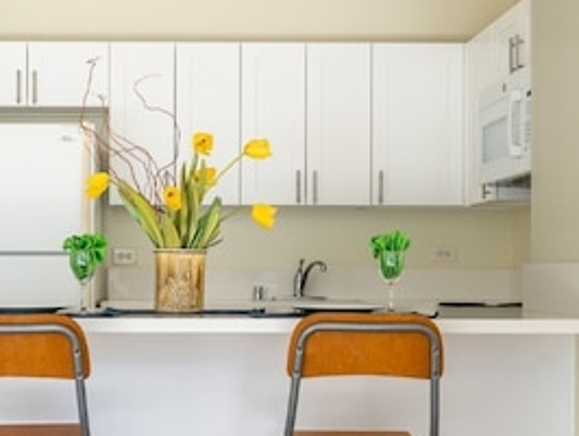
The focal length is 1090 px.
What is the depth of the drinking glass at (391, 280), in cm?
295.5
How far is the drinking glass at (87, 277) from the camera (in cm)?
301.4
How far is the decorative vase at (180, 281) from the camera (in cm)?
310.5
